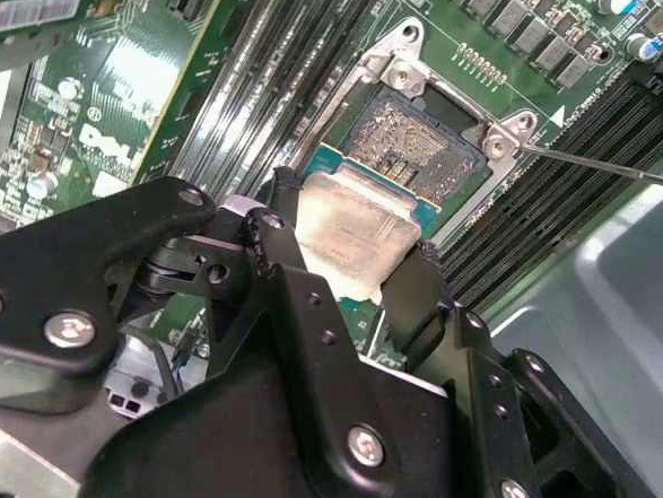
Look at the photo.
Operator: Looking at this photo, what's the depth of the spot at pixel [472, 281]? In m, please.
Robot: 0.213 meters
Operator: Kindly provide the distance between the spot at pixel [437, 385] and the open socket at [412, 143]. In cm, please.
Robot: 9.9 centimeters
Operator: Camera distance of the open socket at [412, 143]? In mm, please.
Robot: 171 millimeters
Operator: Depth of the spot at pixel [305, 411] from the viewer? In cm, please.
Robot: 6.5 centimeters
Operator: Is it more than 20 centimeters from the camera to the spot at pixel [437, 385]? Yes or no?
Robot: no
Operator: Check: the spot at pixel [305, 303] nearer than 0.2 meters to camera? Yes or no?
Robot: yes
